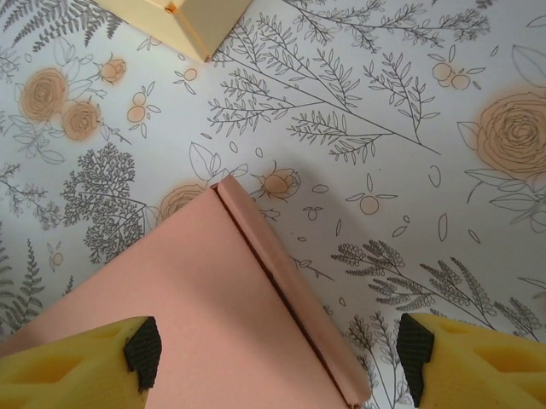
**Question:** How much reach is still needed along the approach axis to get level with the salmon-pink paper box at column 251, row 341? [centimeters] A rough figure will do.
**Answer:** 2 cm

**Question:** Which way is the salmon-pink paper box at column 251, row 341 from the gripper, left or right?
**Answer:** left

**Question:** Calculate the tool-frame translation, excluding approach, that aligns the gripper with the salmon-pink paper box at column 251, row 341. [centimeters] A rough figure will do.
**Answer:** left 1 cm, then down 3 cm

